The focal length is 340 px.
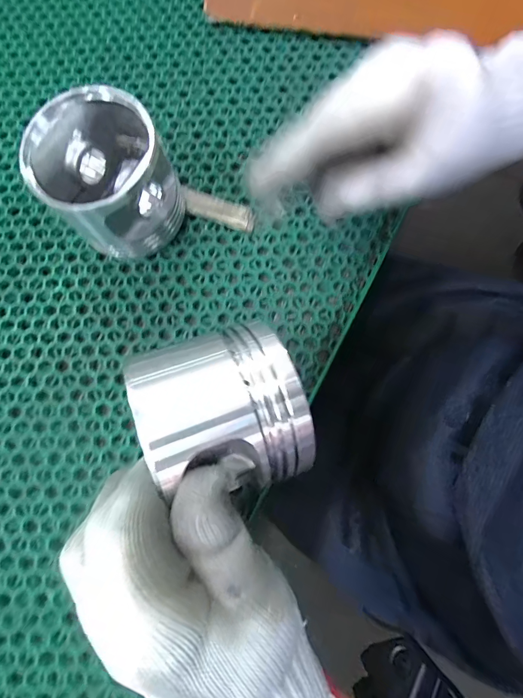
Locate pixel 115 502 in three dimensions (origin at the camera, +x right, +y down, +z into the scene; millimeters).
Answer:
(-52, 54, 122)

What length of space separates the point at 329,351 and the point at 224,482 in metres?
0.136

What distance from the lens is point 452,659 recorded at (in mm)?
308

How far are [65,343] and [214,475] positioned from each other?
17.4cm

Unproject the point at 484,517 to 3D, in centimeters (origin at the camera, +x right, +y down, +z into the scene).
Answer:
(13.5, 10.2, 20.8)

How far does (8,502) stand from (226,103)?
33.4 cm

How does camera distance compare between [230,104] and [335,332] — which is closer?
[335,332]

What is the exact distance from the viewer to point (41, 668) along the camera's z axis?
0.656ft

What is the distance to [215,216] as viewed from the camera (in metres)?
0.258

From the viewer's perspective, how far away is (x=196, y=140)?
0.275 metres

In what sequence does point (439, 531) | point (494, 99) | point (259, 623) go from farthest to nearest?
1. point (439, 531)
2. point (494, 99)
3. point (259, 623)

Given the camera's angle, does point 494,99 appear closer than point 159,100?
Yes

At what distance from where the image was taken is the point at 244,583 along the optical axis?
4.93 inches

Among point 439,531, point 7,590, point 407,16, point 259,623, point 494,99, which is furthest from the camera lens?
point 407,16

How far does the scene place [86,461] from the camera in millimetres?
226

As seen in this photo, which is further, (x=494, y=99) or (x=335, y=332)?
(x=335, y=332)

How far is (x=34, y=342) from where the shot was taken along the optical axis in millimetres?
243

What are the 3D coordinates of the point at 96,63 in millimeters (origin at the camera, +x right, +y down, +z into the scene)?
(-140, -242, 293)

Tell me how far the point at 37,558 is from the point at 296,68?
0.409 meters

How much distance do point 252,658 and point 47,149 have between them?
277mm

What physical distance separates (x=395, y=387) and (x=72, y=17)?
0.466 metres

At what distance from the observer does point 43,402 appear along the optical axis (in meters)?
0.234

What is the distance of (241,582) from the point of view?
4.93 inches
